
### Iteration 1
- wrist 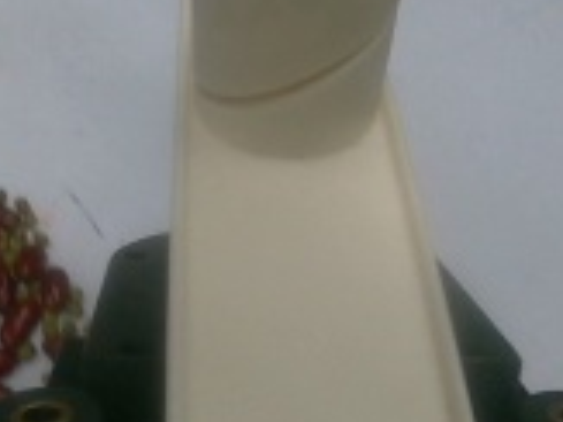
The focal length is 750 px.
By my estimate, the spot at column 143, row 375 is 3.2 in from the camera.
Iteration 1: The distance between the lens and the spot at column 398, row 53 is 13.0 in.

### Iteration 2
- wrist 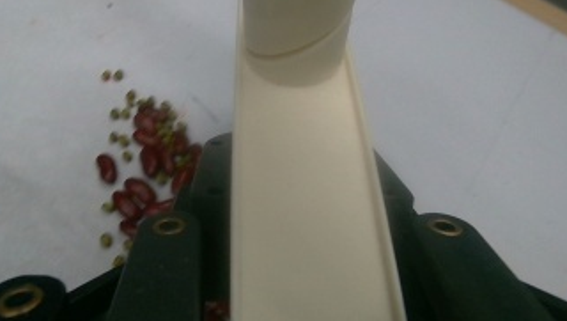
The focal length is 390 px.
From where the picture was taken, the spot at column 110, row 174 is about 6.4 in away.
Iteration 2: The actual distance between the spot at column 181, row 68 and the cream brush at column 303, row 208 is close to 6.3 in.
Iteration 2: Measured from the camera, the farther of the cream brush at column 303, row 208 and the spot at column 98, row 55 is the spot at column 98, row 55.
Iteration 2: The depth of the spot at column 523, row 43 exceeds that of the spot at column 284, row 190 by 9.3 in.
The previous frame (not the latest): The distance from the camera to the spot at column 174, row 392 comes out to 3.0 in.
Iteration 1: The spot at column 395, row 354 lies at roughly 3.2 in from the camera.
